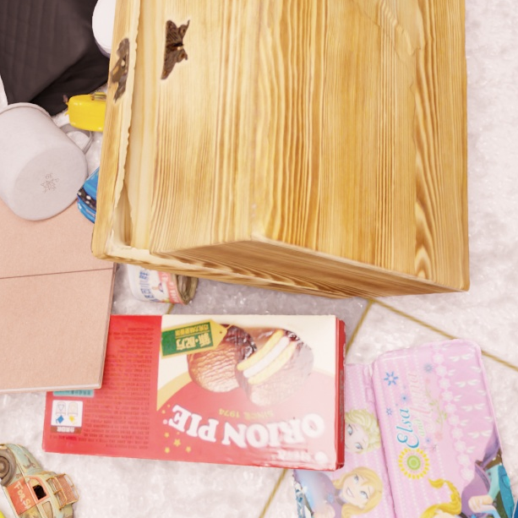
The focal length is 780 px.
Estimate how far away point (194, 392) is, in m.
0.587
